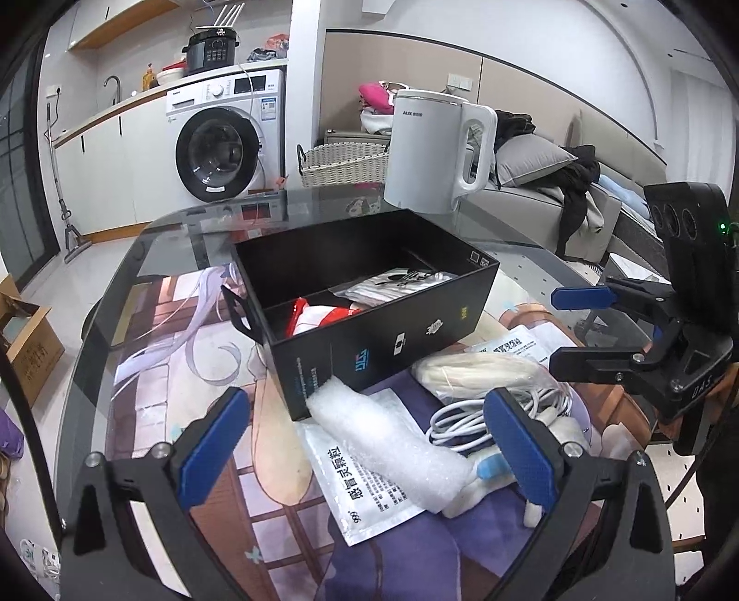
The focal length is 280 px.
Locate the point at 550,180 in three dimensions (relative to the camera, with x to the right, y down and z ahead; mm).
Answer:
(992, -685, 1193)

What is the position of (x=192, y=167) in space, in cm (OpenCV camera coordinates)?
(-86.4, -68.8, 107.6)

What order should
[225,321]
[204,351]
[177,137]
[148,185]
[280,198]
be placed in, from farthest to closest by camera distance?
[148,185]
[177,137]
[280,198]
[225,321]
[204,351]

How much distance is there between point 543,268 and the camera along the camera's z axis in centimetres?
37.7

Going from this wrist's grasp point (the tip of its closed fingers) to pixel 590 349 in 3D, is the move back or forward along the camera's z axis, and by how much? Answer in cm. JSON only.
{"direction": "back", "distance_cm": 2.2}

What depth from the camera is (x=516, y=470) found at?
0.08 metres

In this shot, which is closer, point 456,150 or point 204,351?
point 204,351

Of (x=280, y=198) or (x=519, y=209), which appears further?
(x=519, y=209)

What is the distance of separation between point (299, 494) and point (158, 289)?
27.5cm

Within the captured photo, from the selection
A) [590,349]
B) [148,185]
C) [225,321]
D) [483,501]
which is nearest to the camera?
[590,349]

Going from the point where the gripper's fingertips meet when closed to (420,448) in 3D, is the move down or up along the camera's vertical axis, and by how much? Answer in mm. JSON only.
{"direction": "down", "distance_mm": 32}

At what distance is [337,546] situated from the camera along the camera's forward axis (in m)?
0.11

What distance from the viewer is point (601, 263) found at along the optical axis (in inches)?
57.74

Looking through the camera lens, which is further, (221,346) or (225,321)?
(225,321)

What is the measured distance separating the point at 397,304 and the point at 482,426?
0.283ft

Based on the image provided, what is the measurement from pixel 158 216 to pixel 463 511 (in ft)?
6.24

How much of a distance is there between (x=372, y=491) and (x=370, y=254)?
0.21 meters

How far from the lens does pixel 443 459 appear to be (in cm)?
11.5

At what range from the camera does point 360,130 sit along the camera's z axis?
4.805 feet

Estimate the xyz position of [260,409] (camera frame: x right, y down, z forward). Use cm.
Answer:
(-7.3, 6.9, 17.5)

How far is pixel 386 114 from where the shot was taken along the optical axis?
1.28m

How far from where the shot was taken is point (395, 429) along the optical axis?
12.7 cm

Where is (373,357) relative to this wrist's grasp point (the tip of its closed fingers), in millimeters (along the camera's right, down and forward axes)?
(4, -3, 46)

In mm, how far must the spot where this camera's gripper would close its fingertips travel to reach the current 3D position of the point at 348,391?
21

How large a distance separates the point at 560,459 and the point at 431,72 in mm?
2034

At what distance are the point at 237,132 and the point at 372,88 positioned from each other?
769mm

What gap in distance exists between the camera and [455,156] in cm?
43.1
